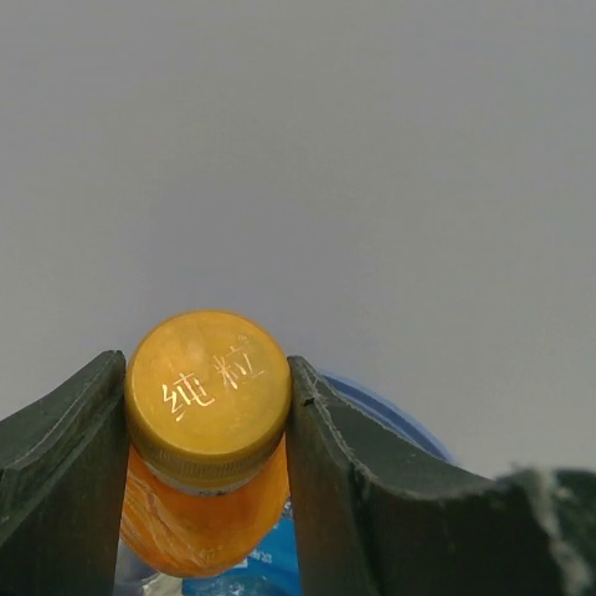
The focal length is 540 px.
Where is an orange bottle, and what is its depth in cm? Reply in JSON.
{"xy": [206, 378], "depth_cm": 12.1}
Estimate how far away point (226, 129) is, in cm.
30.4
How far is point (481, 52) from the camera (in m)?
0.29
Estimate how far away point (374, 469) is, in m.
0.07
